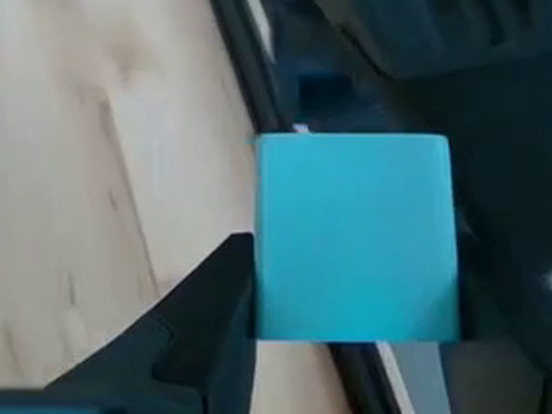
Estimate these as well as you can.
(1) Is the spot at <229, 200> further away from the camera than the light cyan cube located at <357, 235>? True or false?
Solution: True
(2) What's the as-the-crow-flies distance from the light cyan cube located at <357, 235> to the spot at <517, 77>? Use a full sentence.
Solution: The actual distance between the light cyan cube located at <357, 235> and the spot at <517, 77> is close to 4.1cm.
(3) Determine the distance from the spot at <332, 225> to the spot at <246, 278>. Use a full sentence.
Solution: The direct distance between the spot at <332, 225> and the spot at <246, 278> works out to 1.6cm.
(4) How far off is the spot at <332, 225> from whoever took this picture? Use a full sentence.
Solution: From the look of it, the spot at <332, 225> is 9.5cm from the camera.
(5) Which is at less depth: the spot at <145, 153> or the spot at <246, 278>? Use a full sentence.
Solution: Out of the spot at <145, 153> and the spot at <246, 278>, closest to the camera is the spot at <246, 278>.
